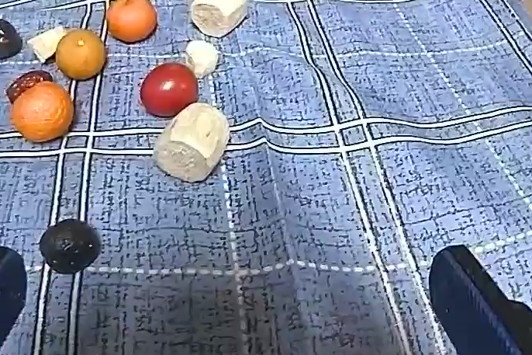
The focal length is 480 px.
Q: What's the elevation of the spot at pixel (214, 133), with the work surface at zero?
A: approximately 0.023 meters
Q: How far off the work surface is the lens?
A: approximately 0.189 meters
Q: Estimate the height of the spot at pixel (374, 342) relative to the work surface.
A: approximately 0.000 meters
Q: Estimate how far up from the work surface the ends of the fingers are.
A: approximately 0.072 meters
